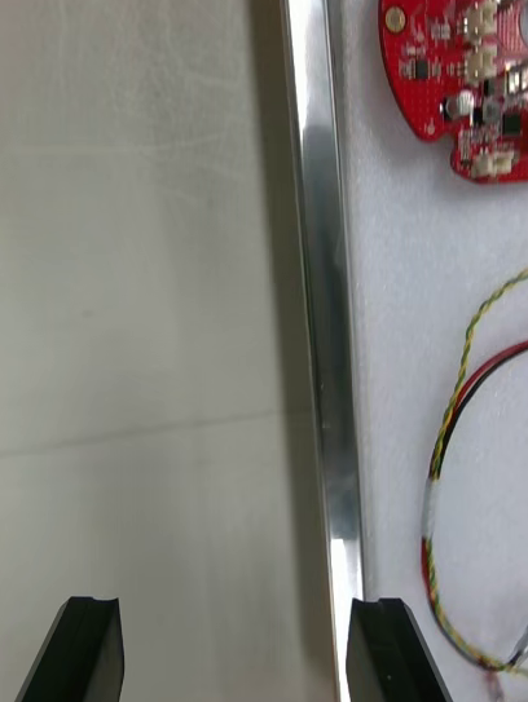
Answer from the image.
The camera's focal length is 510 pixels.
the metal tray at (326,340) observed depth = 7.0 in.
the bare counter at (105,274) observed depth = 6.6 in.
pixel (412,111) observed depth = 6.5 in.
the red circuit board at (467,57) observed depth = 6.4 in.
